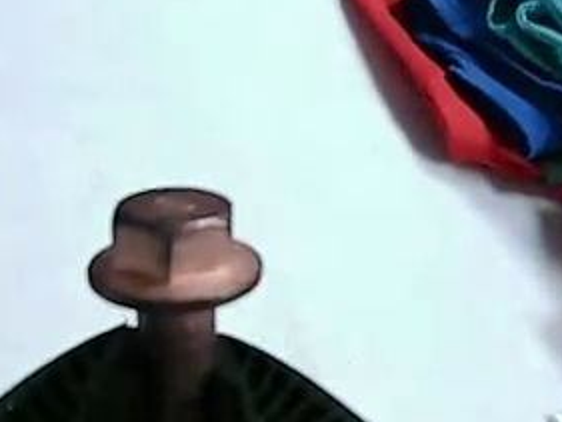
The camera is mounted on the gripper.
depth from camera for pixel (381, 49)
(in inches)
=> roughly 19.5 inches
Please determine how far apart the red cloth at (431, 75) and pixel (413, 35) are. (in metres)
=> roughly 0.039 metres
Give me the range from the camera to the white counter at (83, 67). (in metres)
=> roughly 0.404 metres
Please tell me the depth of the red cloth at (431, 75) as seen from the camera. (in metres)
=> roughly 0.461 metres
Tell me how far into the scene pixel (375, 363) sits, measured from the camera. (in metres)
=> roughly 0.368 metres
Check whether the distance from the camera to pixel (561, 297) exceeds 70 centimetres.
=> no
